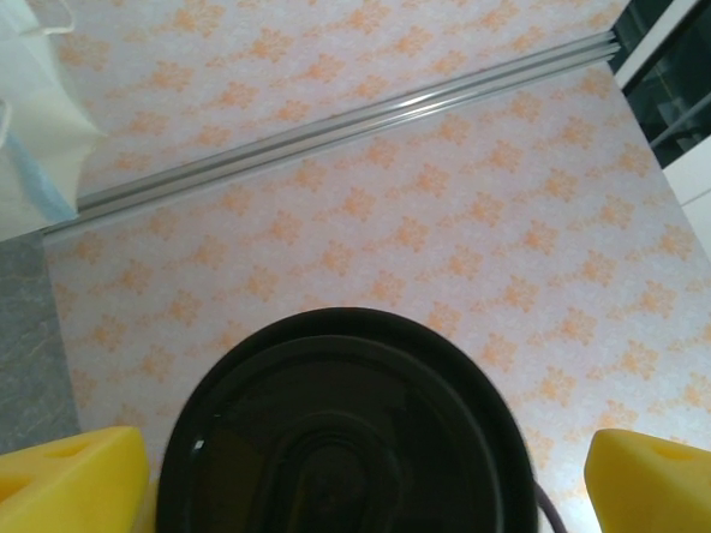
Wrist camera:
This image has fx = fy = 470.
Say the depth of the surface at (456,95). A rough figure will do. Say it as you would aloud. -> seventy-six centimetres
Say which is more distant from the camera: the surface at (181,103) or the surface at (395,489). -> the surface at (181,103)
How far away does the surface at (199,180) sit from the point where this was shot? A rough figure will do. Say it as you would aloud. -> seventy-five centimetres
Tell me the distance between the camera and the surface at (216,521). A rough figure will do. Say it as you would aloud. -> ten centimetres
